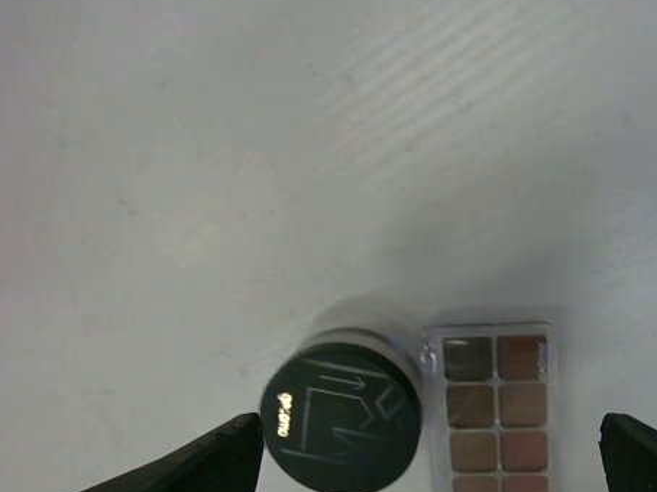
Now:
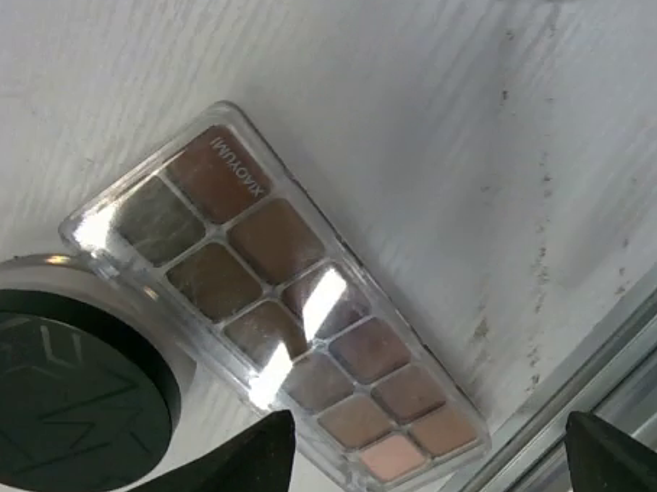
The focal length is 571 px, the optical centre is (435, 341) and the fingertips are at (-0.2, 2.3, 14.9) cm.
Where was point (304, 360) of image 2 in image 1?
[483, 477]
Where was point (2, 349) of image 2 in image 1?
[357, 384]
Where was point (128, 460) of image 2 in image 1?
[355, 481]
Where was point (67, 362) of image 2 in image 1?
[383, 410]
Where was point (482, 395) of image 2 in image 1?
out of view
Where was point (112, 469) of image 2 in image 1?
[340, 481]
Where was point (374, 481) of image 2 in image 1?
out of view
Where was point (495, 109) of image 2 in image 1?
out of view
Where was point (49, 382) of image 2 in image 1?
[362, 414]
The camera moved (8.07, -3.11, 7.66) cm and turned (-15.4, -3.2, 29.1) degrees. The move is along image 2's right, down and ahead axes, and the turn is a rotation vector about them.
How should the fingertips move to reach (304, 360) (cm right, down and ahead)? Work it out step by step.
In image 1: (483, 477)
Lens distortion: small
With the camera's turn undone = (483, 477) rotated by (15.4, 3.2, -29.1) degrees = (534, 280)
Disparity in x = 534 − 304 = 230 px
Pixels from centre = 534 − 435 = 99 px
Depth = (focal length × move right − pixels from centre × move ahead) / disparity = (571 × 8.07 − 99 × 7.66) / 230 = (4607.97 − 758.34) / 230 = 3849.63 / 230 = 16.7 cm
Right of the camera = (x − centre x) × depth / focal length = (304 − 435) × 16.7 / 571 = -3.8 cm
Down from the camera = (y − centre y) × depth / focal length = (360 − 341) × 16.7 / 571 = 0.6 cm
From the fingertips = (right, down, depth) − fingertips = (-3.8, 0.6, 16.7) − (-0.2, 2.3, 14.9) = (-3.6, -1.7, 1.8) cm
Between the fingers? no
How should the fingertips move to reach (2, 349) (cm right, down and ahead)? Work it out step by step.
In image 1: (357, 384)
Lens distortion: small
With the camera's turn undone = (357, 384) rotated by (15.4, 3.2, -29.1) degrees = (380, 261)
Disparity in x = 380 − 2 = 378 px
Pixels from centre = 380 − 435 = -55 px
Depth = (focal length × move right − pixels from centre × move ahead) / disparity = (571 × 8.07 − (-55) × 7.66) / 378 = (4607.97 − (-421.3)) / 378 = 5029.27 / 378 = 13.3 cm
Right of the camera = (x − centre x) × depth / focal length = (2 − 435) × 13.3 / 571 = -10.1 cm
Down from the camera = (y − centre y) × depth / focal length = (349 − 341) × 13.3 / 571 = 0.2 cm
From the fingertips = (right, down, depth) − fingertips = (-10.1, 0.2, 13.3) − (-0.2, 2.3, 14.9) = (-9.9, -2.1, -1.6) cm
Between the fingers? no
